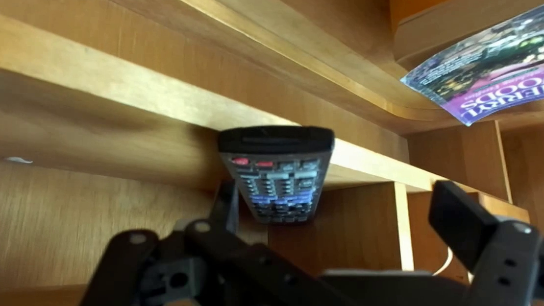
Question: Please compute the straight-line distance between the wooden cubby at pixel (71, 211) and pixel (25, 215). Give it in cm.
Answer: 2.7 cm

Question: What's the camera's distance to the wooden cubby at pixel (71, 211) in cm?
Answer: 24.2 cm

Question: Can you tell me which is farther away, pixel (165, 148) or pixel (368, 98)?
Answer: Pixel (368, 98)

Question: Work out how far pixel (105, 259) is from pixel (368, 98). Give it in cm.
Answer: 44.9 cm

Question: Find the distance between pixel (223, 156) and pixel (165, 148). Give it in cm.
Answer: 6.4 cm

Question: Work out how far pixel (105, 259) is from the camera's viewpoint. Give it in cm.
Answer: 9.7 cm

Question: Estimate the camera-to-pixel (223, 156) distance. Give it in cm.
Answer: 14.2 cm

